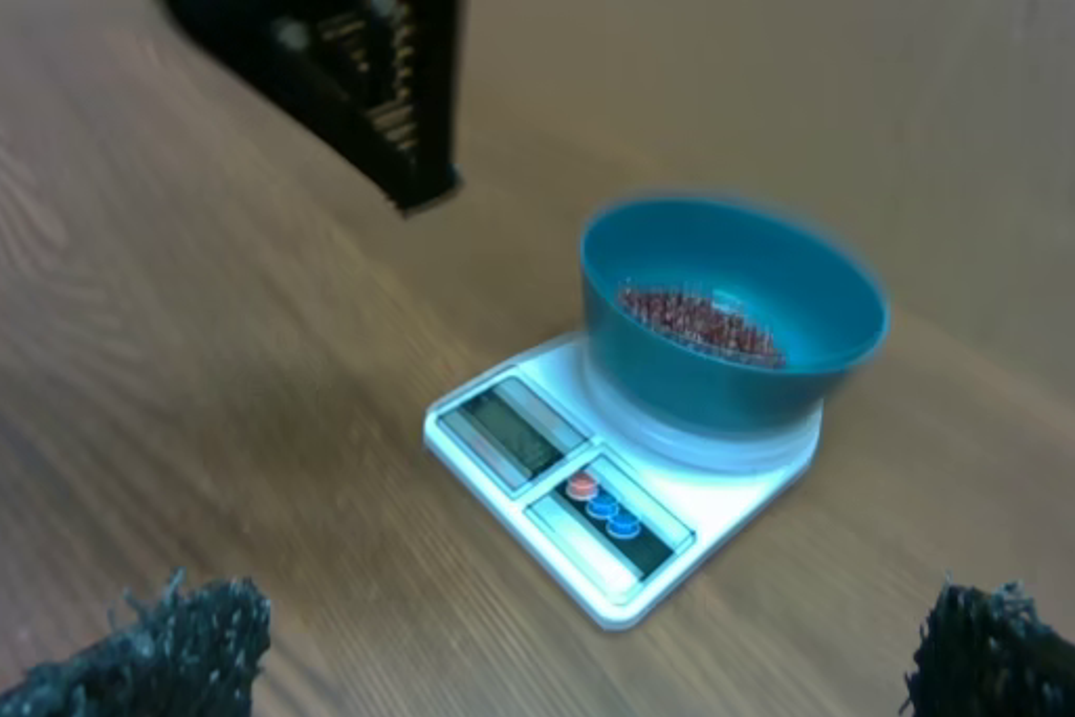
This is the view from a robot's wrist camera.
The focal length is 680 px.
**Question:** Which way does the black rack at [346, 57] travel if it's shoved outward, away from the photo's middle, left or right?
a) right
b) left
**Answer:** b) left

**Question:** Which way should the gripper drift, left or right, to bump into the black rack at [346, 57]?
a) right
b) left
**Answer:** b) left

